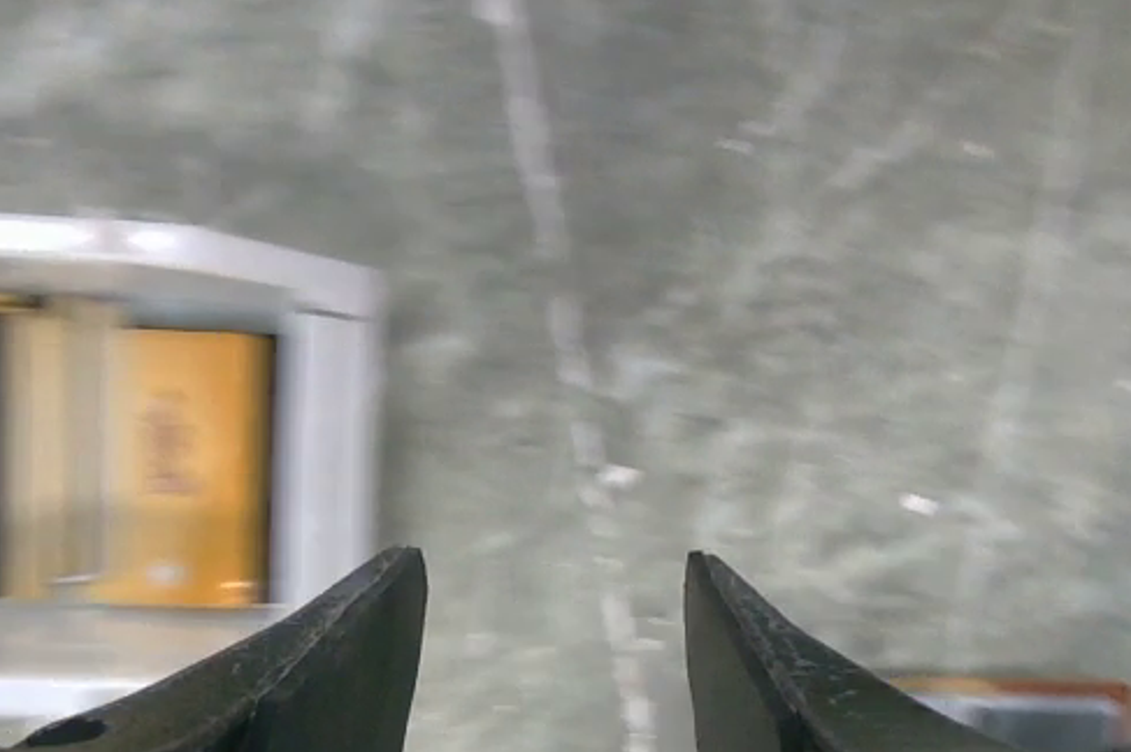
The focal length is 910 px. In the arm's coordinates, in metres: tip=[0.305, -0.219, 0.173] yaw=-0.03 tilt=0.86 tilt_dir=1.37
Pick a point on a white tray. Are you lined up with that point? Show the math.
White tray: at (326, 456)
Going straight down, the gripper lands at: (506, 505)
Error right in the image ≈ -0.056 m
Error up in the image ≈ 0.017 m
Image right, in the arm's axes = (cos(yaw), sin(yaw)) = (cos(-0.03), sin(-0.03)) = (1.000, -0.030)
Image up, in the arm's axes = (-sin(yaw), cos(yaw)) = (0.030, 1.000)
Move = error right × image right + error up × image up = -0.056 × (1.000, -0.030) + 0.017 × (0.030, 1.000) = (-0.055, 0.019) m
Target = tip + move = (0.305, -0.219) + (-0.055, 0.019) = (0.250, -0.200) m
Length of the move = √((-0.055)² + 0.019²) = 0.058 m
Lined up (within 0.02 m)? 0.058 ≥ 0.02, so no
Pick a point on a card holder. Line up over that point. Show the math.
Card holder: at (1011, 704)
Going straight down, the gripper lands at: (506, 505)
Error right in the image ≈ 0.187 m
Error up in the image ≈ -0.075 m
Image right, in the arm's axes = (cos(yaw), sin(yaw)) = (cos(-0.03), sin(-0.03)) = (1.000, -0.030)
Image up, in the arm's axes = (-sin(yaw), cos(yaw)) = (0.030, 1.000)
Move = error right × image right + error up × image up = 0.187 × (1.000, -0.030) + (-0.075) × (0.030, 1.000) = (0.185, -0.081) m
Target = tip + move = (0.305, -0.219) + (0.185, -0.081) = (0.490, -0.300) m
Length of the move = √(0.185² + (-0.081)²) = 0.202 m
Lined up before moving (within 0.02 m)? 0.202 ≥ 0.02, so no
